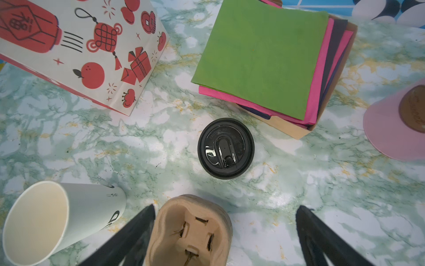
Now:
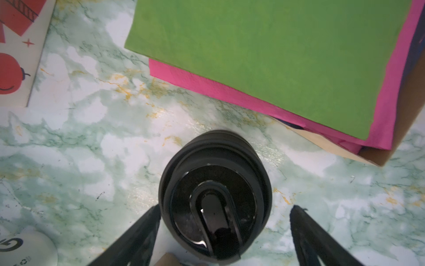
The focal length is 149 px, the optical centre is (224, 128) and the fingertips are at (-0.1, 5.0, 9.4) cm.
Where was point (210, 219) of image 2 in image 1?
[222, 151]
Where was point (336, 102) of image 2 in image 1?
[284, 102]
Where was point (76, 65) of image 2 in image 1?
[157, 96]
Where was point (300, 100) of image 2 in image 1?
[265, 100]
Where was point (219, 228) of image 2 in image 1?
[227, 156]
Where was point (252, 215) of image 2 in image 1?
[242, 149]
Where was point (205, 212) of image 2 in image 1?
[220, 147]
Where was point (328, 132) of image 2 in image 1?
[283, 116]
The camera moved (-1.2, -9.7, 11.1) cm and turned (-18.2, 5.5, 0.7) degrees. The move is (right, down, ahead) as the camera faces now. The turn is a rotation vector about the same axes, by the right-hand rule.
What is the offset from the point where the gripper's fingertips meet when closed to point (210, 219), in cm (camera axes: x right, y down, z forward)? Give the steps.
Same point in image 1: (222, 151)
Lens distortion: small
Corrected for the turn = (222, 151) rotated by (18.2, -5.5, -0.7) degrees = (207, 103)
Parallax in y = 103 − 219 = -116 px
Pixels from centre = 103 − 128 = -25 px
Depth = (focal length × move down − pixels from centre × move ahead) / parallax = (149 × (-9.7) − (-25) × 11.1) / (-116) = (-1445.3 − (-277.5)) / (-116) = -1167.8 / (-116) = 10.1 cm
Right of the camera ≈ -1.0 cm
Down from the camera ≈ 5.8 cm
Offset = (right, down, depth) − fingertips = (-1.0, 5.8, 10.1) − (-0.1, 5.0, 9.4) = (-0.9, 0.8, 0.7) cm
If I closed now, would that point be between the fingertips? yes
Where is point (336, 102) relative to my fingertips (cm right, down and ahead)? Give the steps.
Same point in image 1: (284, 102)
Lens distortion: small
Corrected for the turn = (284, 102) rotated by (18.2, -5.5, -0.7) degrees = (273, 50)
Parallax in x = 273 − 336 = -63 px
Pixels from centre = 273 − 224 = 49 px
Depth = (focal length × move right − pixels from centre × move ahead) / parallax = (149 × (-1.2) − 49 × 11.1) / (-63) = (-178.8 − 543.9) / (-63) = -722.7 / (-63) = 11.5 cm
Right of the camera = (x − centre x) × depth / focal length = (336 − 224) × 11.5 / 149 = 8.6 cm
Down from the camera = (y − centre y) × depth / focal length = (102 − 128) × 11.5 / 149 = -2.0 cm
Offset = (right, down, depth) − fingertips = (8.6, -2.0, 11.5) − (-0.1, 5.0, 9.4) = (8.7, -7.0, 2.1) cm
If I closed now, would that point be between the fingertips? no
